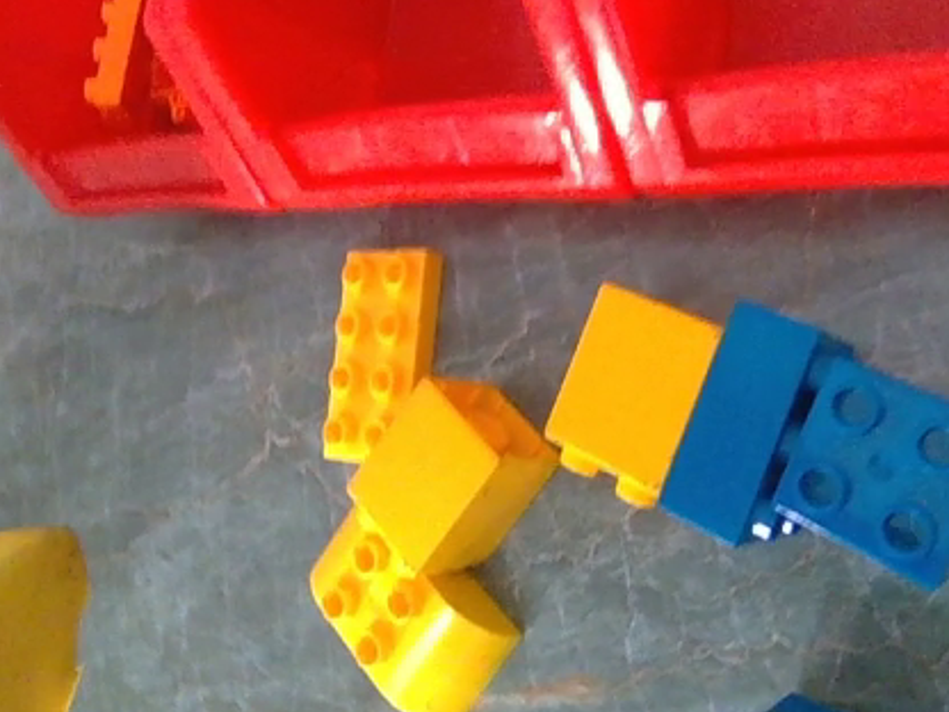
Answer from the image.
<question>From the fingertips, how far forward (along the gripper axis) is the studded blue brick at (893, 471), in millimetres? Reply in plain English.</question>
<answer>The remaining forward travel before the fingers are even with the studded blue brick at (893, 471) is 57 mm.</answer>
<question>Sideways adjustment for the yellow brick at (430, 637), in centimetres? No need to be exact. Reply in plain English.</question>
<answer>To line the gripper up with the yellow brick at (430, 637), it needs to move 3 cm to the left.</answer>
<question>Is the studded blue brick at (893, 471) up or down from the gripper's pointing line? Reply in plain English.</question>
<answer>In the gripper frame, pointing straight at the studded blue brick at (893, 471) requires the gripper to move down.</answer>
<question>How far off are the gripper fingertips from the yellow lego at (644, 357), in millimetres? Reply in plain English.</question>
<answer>The gap between the jaw tips and the yellow lego at (644, 357) is about 108 mm.</answer>
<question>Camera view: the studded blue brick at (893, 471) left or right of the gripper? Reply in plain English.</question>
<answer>To grasp the studded blue brick at (893, 471), the jaws have to slide right.</answer>
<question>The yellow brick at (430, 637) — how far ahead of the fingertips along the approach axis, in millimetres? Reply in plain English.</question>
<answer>The gripper's remaining advance to be level with the yellow brick at (430, 637) is 91 mm.</answer>
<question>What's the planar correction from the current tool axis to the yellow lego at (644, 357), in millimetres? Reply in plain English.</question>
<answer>Aligning the claw with the yellow lego at (644, 357) in the end effector's frame takes 24 mm to the right and 38 mm down.</answer>
